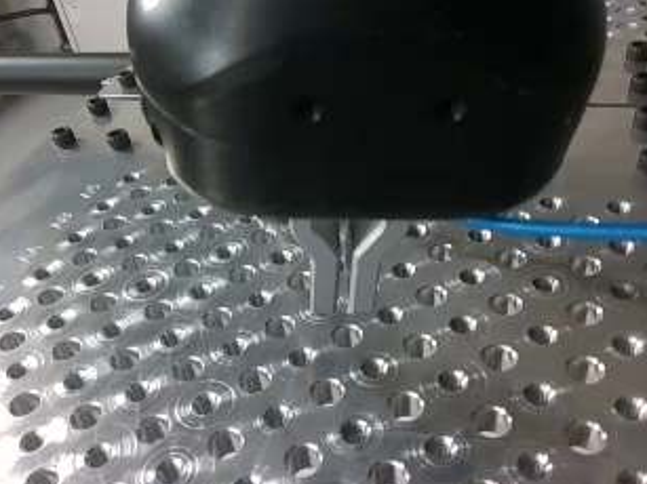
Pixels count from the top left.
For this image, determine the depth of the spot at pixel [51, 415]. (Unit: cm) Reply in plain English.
16.7 cm from the camera.
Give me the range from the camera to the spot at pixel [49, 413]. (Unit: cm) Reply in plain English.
Approximately 16.8 cm.
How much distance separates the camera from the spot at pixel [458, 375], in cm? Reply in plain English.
16.4 cm.
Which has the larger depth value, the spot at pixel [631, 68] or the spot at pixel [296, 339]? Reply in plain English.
Farther: the spot at pixel [631, 68]
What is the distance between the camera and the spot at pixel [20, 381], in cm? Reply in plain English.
The depth is 17.8 cm.
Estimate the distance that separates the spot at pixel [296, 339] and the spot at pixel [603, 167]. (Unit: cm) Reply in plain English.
That's roughly 12.7 cm.
